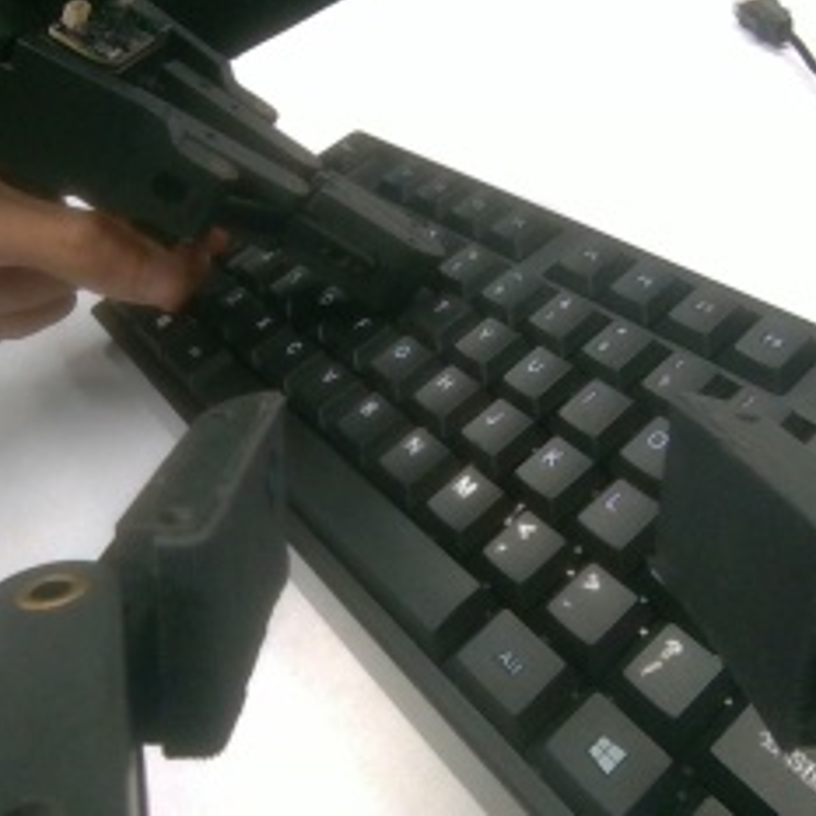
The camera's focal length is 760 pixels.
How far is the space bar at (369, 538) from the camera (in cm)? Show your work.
Actual size: about 1.6 cm
Opposite edges: (347, 561), (396, 511)
Size in the image = sqrt((396 - 347)^2 + (561 - 511)^2) = 70 px
Distance from the camera = focal length * actual size / size in the image = 760 * 1.6 / 70 = 17.4 cm
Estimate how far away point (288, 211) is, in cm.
20.6
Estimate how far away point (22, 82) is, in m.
0.172
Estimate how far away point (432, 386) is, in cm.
19.9
